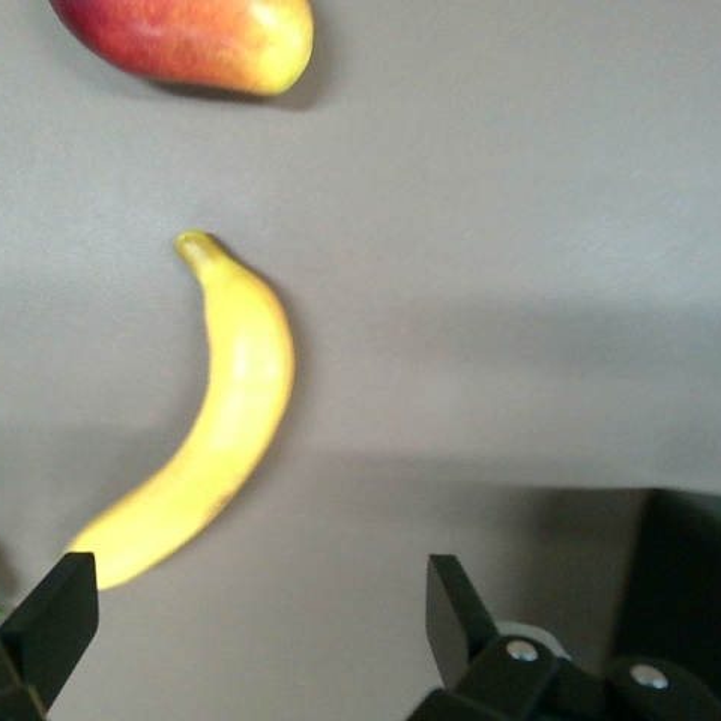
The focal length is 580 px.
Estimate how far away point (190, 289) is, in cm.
29.5
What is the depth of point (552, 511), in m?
0.298
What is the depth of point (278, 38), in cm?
23.5
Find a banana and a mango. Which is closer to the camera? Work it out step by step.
Banana: pixel (227, 421), depth ≈ 26.3 cm
Mango: pixel (188, 33), depth ≈ 23.3 cm
Compare the depths: 23.3 < 26.3
Closer: mango
